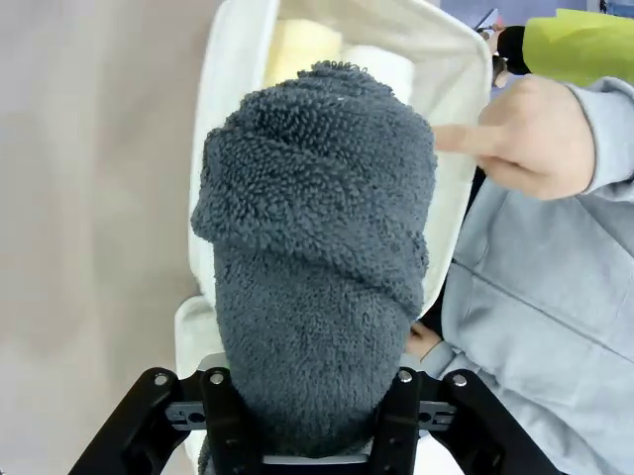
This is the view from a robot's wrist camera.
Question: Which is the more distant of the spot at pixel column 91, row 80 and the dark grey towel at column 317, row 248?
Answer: the spot at pixel column 91, row 80

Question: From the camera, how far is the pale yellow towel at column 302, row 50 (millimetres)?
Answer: 261 millimetres

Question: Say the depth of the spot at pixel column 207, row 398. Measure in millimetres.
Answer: 92 millimetres

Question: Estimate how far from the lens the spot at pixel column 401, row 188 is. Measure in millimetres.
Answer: 89 millimetres

